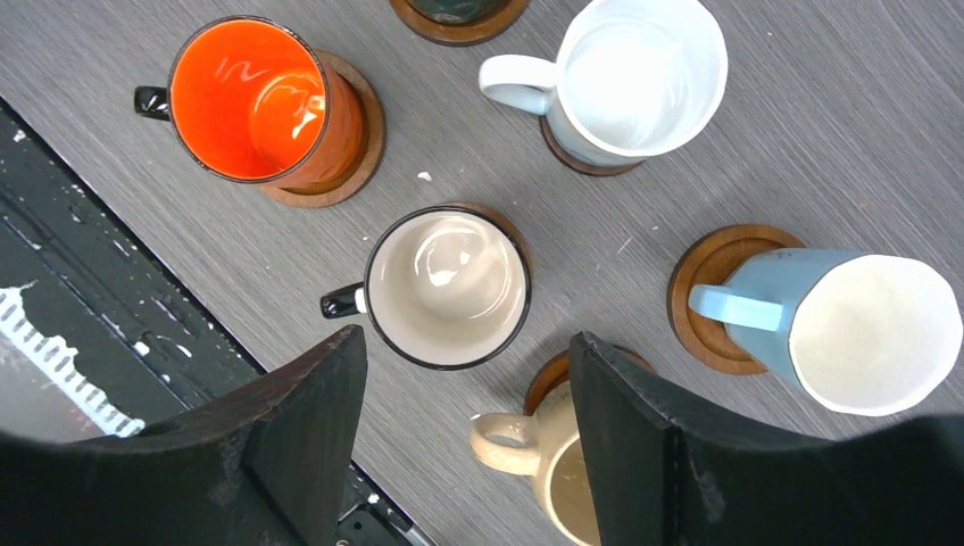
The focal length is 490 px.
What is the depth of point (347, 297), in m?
0.275
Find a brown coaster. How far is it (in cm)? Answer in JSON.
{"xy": [734, 243], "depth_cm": 34.8}
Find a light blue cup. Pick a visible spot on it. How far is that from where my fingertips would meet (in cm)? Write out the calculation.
Where the fingertips would meet: at (466, 339), depth ≈ 14.9 cm
Light blue cup: at (841, 317), depth ≈ 25.4 cm
Ahead = object depth − fingertip depth = 25.4 − 14.9 = 10.5 cm
Right of the fingertips ≈ 19.4 cm
Down from the fingertips ≈ 0.2 cm
Total distance = √(ahead² + right² + down²) = √(10.5² + 19.4² + 0.2²) = 22.1 cm
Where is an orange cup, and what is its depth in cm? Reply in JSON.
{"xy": [259, 107], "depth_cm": 33.9}
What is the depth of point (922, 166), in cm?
34.6
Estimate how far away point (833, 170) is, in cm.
34.8
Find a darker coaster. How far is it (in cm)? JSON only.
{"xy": [450, 34], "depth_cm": 33.5}
